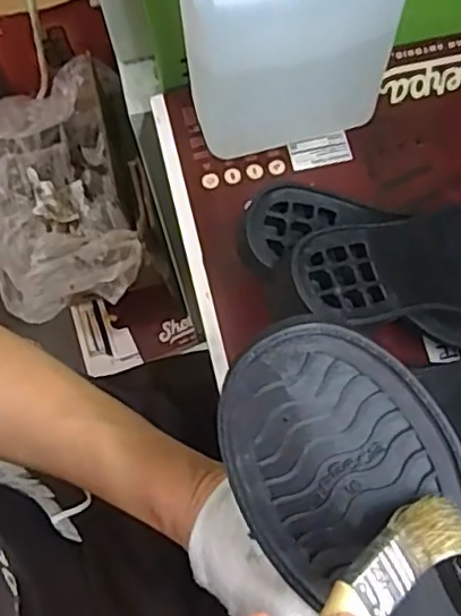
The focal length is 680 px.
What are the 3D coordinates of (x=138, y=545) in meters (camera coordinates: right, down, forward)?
(-0.056, 0.145, 0.404)

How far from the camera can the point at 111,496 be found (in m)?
0.315

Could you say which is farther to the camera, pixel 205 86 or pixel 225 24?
pixel 205 86

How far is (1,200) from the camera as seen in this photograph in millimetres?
1190

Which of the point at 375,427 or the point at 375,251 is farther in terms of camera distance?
the point at 375,251

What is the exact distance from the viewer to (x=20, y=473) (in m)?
0.413

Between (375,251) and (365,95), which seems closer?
(375,251)

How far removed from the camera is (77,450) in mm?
314

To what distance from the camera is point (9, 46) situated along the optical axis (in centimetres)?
127.0

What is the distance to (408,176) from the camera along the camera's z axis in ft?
1.703

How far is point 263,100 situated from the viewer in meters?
0.457

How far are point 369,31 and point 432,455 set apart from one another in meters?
0.285

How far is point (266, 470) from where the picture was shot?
0.232m

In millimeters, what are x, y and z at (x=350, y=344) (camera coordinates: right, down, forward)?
(39, 12, 214)

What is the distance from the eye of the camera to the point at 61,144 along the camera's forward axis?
1.220m

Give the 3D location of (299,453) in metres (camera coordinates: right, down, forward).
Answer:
(0.024, 0.051, 0.231)

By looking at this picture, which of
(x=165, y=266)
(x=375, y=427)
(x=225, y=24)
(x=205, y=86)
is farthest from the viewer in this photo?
(x=165, y=266)

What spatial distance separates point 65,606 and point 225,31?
1.127 ft

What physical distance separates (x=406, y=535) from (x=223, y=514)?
0.089m

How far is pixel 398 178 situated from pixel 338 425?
0.333 meters

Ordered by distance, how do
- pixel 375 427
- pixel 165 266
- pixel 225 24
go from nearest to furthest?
pixel 375 427 < pixel 225 24 < pixel 165 266

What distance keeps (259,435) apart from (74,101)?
3.484ft

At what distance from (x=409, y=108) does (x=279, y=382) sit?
38.7cm
